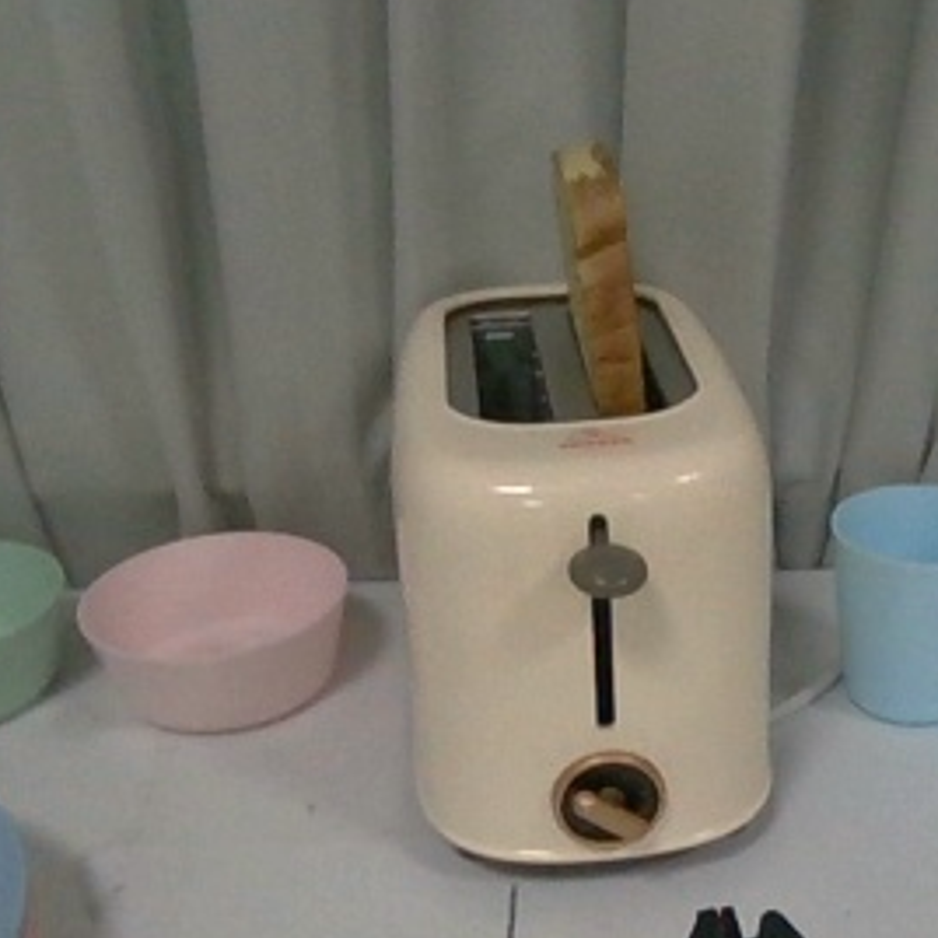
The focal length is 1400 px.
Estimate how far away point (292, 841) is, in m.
0.53
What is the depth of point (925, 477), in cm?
67.0
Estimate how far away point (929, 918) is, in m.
0.49
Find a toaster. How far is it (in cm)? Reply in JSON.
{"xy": [582, 547], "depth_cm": 43.9}
